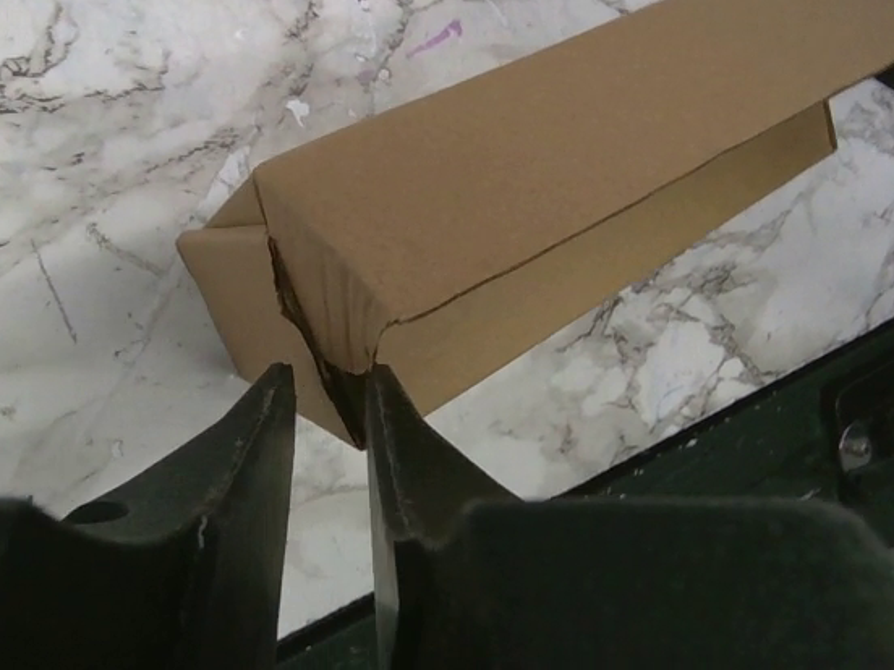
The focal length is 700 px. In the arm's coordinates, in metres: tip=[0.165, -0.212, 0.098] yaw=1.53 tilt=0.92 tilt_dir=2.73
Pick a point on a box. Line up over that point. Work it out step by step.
Box: pixel (434, 233)
Going straight down, the gripper lands at: (328, 378)
Offset right in the image: about 0.006 m
Offset up in the image: about 0.030 m
Image right, in the arm's axes = (cos(yaw), sin(yaw)) = (cos(1.53), sin(1.53)) = (0.041, 0.999)
Image up, in the arm's axes = (-sin(yaw), cos(yaw)) = (-0.999, 0.041)
Move = offset right * image right + offset up * image up = 0.006 * (0.041, 0.999) + 0.030 * (-0.999, 0.041) = (-0.030, 0.007) m
Target = tip + move = (0.165, -0.212) + (-0.030, 0.007) = (0.135, -0.205) m
Length of the move = sqrt((-0.030)^2 + 0.007^2) = 0.031 m
Lined up before moving (within 0.02 m)? 0.031 >= 0.02, so no
